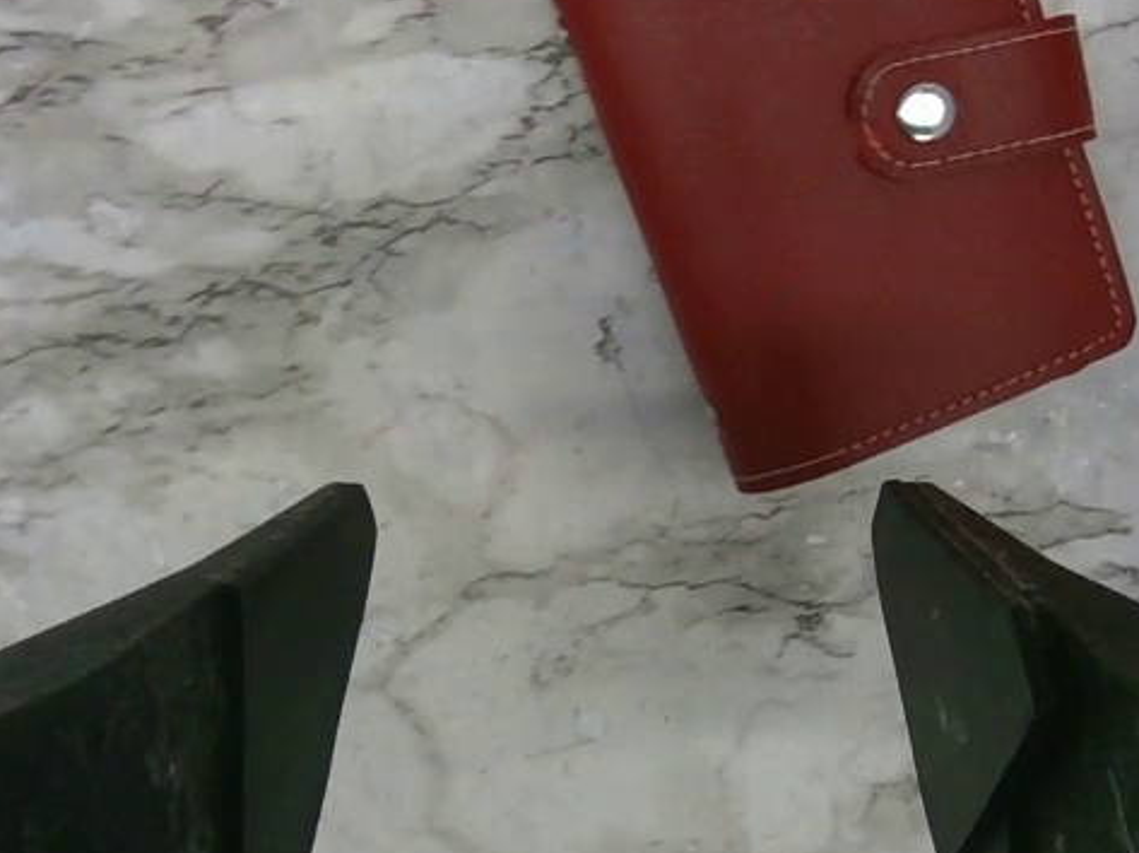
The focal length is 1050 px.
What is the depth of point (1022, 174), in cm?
17.5
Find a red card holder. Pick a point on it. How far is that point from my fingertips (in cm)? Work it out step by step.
Where the fingertips would meet: pixel (624, 505), depth ≈ 14.9 cm
Red card holder: pixel (839, 85), depth ≈ 17.2 cm
Forward = object depth - fingertip depth = 17.2 - 14.9 = 2.3 cm
Right of the fingertips ≈ 3.4 cm
Down from the fingertips ≈ -6.6 cm
Total distance = sqrt(forward^2 + right^2 + down^2) = sqrt(2.3^2 + 3.4^2 + (-6.6)^2) = 7.8 cm
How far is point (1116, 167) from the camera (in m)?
0.19
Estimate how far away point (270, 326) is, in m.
0.21
